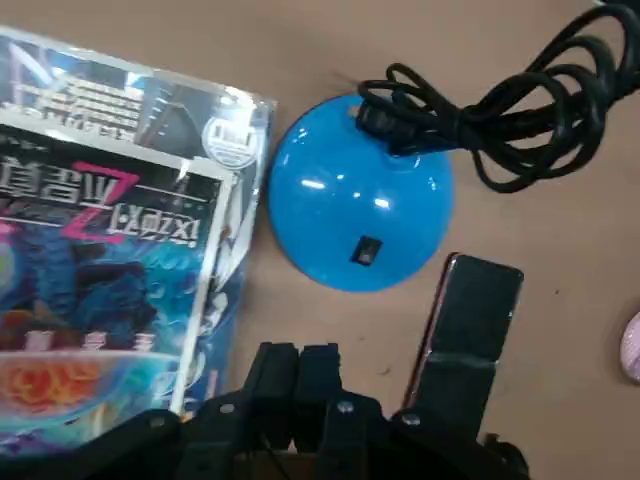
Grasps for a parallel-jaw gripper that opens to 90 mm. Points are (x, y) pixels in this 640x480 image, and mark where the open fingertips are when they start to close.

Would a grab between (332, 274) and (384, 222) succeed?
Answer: No

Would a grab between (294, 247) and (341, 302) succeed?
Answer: No

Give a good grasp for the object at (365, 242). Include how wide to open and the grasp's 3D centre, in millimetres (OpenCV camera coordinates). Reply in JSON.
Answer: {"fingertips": [[334, 237], [379, 255]], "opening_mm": 36, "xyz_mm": [24, 2, 268]}

